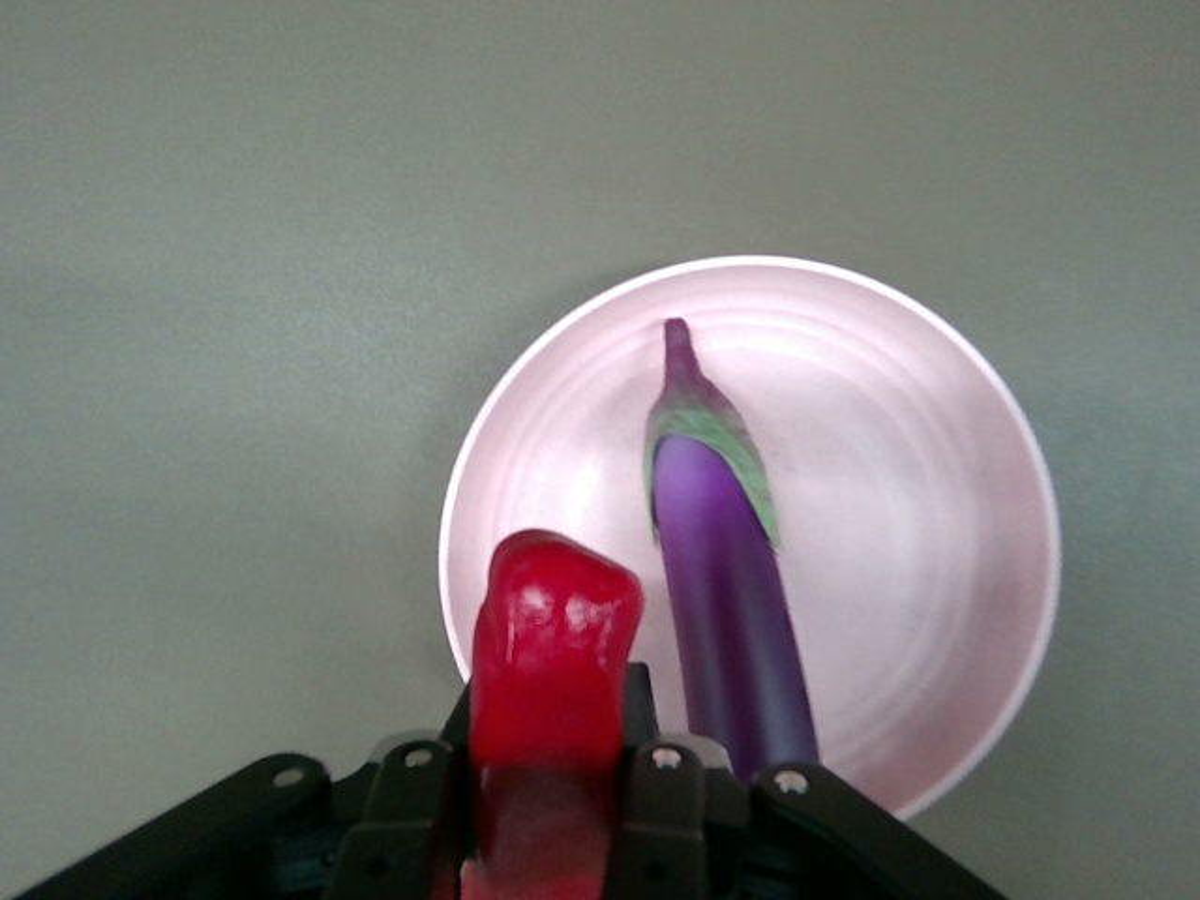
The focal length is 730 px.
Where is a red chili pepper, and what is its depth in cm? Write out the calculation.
Location: (559, 614)
Endpoints: (470, 709), (621, 729)
Span in the image = √((621 - 470)² + (729 - 709)²) = 152 px
Real span ≈ 2.4 cm
Depth = focal length · real span / span in the image = 730 · 2.4 / 152 = 11.5 cm
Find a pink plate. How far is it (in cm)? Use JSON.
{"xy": [910, 482], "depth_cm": 25.0}
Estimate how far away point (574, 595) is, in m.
0.112
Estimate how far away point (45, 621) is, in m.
0.267
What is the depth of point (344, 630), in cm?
26.5
